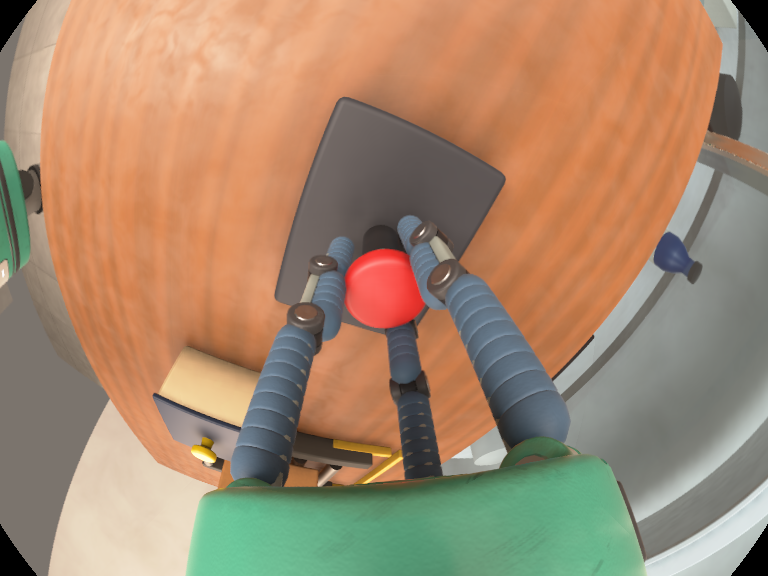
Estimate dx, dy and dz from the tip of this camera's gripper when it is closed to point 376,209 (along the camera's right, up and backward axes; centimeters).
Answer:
(-0.4, 3.8, -1.4)

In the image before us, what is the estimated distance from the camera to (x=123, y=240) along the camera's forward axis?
0.213 meters

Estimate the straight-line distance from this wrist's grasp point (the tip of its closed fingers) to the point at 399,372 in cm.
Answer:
7.0

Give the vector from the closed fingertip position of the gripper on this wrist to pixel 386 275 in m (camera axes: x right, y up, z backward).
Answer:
(0.002, -0.009, 0.039)

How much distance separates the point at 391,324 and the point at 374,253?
0.040m

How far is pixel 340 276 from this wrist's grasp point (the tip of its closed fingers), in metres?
0.043

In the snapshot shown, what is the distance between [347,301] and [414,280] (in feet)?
0.115

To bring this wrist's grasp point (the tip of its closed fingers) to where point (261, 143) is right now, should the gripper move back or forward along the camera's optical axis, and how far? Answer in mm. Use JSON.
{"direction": "forward", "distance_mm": 19}

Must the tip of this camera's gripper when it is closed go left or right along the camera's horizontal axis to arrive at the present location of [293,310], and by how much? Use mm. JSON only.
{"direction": "left", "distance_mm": 34}

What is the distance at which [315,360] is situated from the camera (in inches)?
12.74

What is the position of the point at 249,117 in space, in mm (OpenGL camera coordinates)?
(-109, 139, -172)

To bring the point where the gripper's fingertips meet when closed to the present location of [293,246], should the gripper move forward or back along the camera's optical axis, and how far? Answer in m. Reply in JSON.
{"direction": "forward", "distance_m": 0.025}

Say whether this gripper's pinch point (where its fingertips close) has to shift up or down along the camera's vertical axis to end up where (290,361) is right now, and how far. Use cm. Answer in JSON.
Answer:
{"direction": "down", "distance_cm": 3.9}

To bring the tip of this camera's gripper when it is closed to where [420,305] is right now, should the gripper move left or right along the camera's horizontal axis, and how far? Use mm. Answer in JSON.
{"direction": "right", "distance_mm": 19}

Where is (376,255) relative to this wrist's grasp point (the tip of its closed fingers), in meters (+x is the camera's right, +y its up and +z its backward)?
(-0.003, 0.000, 0.039)

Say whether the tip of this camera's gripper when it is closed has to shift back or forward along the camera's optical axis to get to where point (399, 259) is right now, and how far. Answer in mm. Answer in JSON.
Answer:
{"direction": "back", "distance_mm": 41}

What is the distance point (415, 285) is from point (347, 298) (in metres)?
0.034

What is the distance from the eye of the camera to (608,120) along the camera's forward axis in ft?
0.561

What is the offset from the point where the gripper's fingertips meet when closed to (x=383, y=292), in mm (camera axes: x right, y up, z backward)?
(0, -17, 33)

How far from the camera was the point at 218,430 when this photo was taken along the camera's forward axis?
0.252 m
